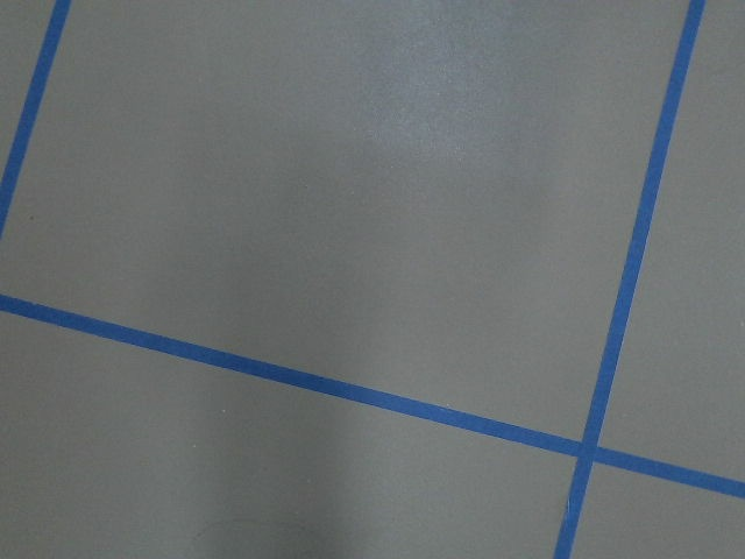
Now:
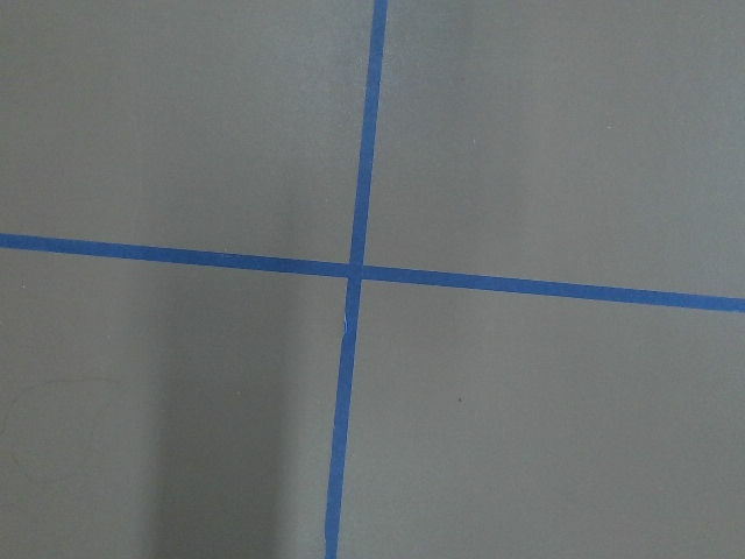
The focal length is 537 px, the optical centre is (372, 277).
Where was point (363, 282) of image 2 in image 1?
[595, 465]
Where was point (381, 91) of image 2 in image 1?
[646, 250]
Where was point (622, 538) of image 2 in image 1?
out of view
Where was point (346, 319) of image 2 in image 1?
[569, 503]
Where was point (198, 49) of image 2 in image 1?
[448, 171]
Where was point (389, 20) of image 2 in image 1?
[667, 168]
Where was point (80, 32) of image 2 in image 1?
[319, 131]
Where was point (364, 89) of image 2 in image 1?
[628, 244]
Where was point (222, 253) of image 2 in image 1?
[444, 408]
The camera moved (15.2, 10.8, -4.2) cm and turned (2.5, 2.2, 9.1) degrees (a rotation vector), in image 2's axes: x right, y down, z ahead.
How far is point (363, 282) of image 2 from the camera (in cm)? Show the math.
Match in image 1: (595, 465)
Lens distortion: small
Corrected for the turn = (595, 465) rotated by (-2.5, -2.2, -9.1) degrees = (603, 452)
Shift in x = 603 - 363 = 240 px
Pixels from centre = 603 - 372 = 231 px
Depth = (focal length * move right - pixels from centre * move ahead) / shift = (537 * 15.2 - 231 * (-4.2)) / 240 = (8162.4 - (-970.2)) / 240 = 9132.6 / 240 = 38.1 cm
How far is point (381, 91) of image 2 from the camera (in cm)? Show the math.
Match in image 1: (646, 250)
Lens distortion: small
Corrected for the turn = (646, 250) rotated by (-2.5, -2.2, -9.1) degrees = (614, 233)
Shift in x = 614 - 381 = 233 px
Pixels from centre = 614 - 372 = 242 px
Depth = (focal length * move right - pixels from centre * move ahead) / shift = (537 * 15.2 - 242 * (-4.2)) / 233 = (8162.4 - (-1016.4)) / 233 = 9178.8 / 233 = 39.4 cm
